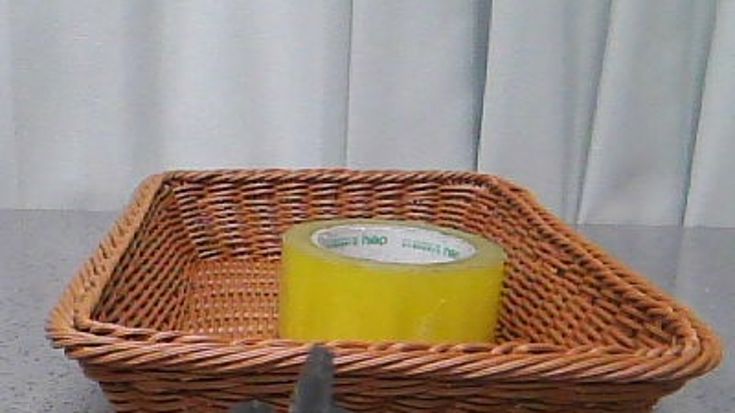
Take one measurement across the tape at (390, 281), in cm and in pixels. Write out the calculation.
Physical size ~ 10.7 cm
Edges: (279, 278), (504, 283)
Apparent size = sqrt((504 - 279)**2 + (283 - 278)**2) = 225 px
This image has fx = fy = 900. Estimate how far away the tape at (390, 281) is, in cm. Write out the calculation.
Distance from the camera = focal length * physical size / apparent size = 900 * 10.7 / 225 = 42.8 cm
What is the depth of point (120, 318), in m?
0.383
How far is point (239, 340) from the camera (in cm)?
30.5
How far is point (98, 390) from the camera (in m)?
0.429
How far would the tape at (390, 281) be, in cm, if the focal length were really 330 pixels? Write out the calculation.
Distance from the camera = focal length * physical size / apparent size = 330 * 10.7 / 225 = 15.7 cm
